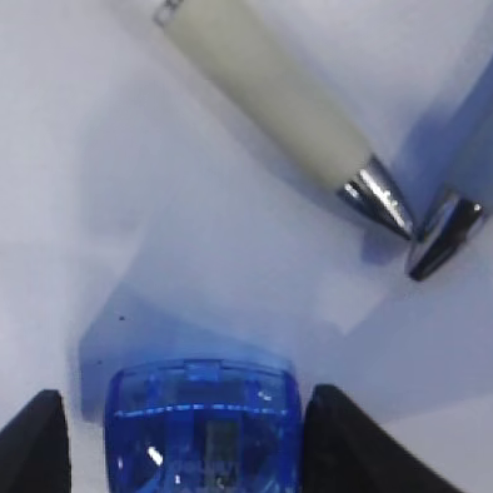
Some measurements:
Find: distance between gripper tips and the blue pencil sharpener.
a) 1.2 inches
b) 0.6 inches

b

